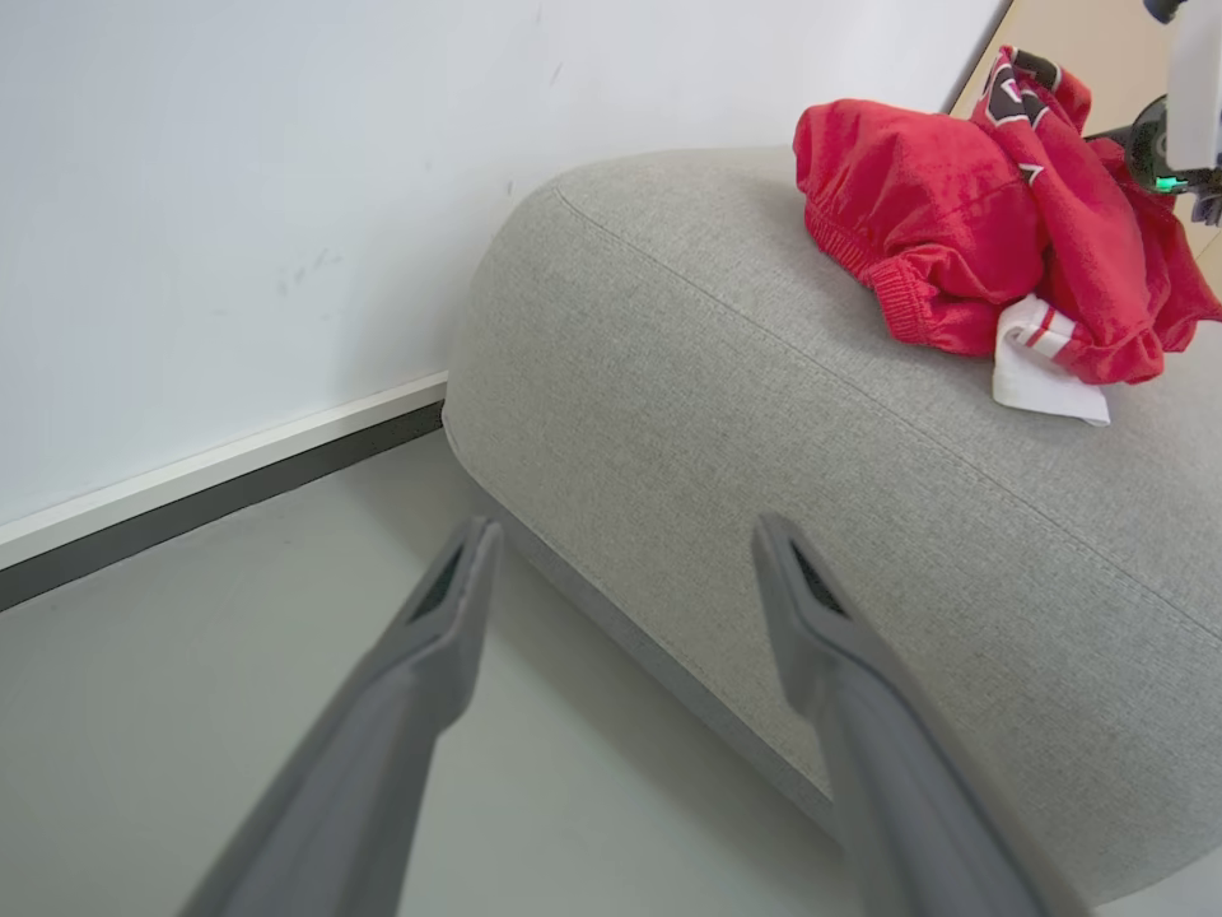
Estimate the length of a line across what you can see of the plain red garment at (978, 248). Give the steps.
Actual span: about 14.4 cm
Opposite edges: (887, 320), (1113, 143)
Apparent span = sqrt((1113 - 887)^2 + (320 - 143)^2) = 287 px
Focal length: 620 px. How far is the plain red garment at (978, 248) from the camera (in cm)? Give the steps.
Distance from the camera = focal length * actual span / apparent span = 620 * 14.4 / 287 = 31.1 cm
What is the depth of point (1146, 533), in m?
0.283
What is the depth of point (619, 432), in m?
0.378
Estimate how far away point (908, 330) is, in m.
0.315
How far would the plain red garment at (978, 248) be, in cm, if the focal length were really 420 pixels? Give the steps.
Distance from the camera = focal length * actual span / apparent span = 420 * 14.4 / 287 = 21.1 cm
